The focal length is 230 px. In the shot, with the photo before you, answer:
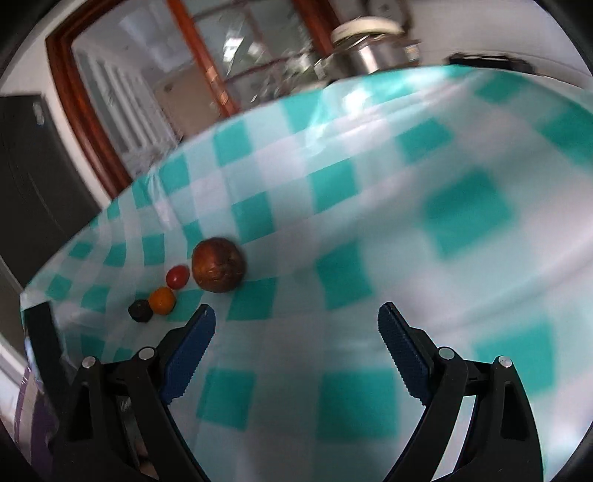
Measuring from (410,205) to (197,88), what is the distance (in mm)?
4767

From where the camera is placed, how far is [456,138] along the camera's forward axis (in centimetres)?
14.5

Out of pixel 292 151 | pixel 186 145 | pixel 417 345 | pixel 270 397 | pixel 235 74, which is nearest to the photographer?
pixel 417 345

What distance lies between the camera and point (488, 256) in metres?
0.094

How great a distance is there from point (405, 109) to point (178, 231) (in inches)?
15.06

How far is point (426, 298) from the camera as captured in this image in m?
0.131

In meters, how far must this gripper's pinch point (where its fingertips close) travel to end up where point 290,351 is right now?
0.072

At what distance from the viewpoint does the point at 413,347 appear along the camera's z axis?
2.93 inches

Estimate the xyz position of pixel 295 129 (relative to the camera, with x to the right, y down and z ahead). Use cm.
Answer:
(-0.3, -14.7, 26.3)

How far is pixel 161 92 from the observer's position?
9.766 feet

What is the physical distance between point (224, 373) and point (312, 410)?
0.092m

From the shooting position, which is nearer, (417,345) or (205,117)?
(417,345)

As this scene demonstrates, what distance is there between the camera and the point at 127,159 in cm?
119.3

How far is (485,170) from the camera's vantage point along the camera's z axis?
4.17 inches

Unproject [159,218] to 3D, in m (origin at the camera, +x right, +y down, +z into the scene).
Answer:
(-0.244, -0.051, 0.352)

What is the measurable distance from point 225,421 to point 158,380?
0.126 meters

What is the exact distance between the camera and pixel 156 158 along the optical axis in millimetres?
1776

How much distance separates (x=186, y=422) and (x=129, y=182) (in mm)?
1334

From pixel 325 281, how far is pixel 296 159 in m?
0.153

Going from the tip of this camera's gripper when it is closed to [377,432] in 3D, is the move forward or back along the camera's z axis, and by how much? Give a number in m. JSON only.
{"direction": "back", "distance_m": 0.025}

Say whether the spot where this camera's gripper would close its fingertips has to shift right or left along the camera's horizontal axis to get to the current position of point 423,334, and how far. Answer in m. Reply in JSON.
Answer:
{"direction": "right", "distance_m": 0.051}

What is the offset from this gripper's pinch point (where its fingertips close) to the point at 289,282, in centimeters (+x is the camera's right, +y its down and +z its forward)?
(-0.9, 0.1, 11.3)

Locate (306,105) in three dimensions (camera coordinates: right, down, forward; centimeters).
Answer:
(1.2, -17.9, 25.1)

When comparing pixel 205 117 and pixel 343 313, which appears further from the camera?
pixel 205 117

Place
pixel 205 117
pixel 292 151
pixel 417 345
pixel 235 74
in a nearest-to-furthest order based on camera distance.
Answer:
pixel 417 345, pixel 292 151, pixel 235 74, pixel 205 117

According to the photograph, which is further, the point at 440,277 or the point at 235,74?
the point at 235,74

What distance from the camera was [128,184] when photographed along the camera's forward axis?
101.1 cm
